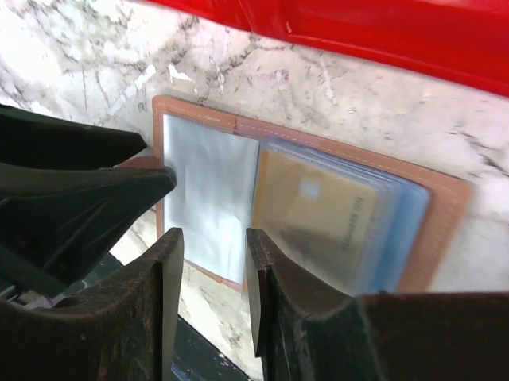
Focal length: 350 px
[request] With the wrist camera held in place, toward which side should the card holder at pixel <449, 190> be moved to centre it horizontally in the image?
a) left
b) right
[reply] a) left
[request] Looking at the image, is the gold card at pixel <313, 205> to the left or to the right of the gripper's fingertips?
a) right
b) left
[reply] a) right
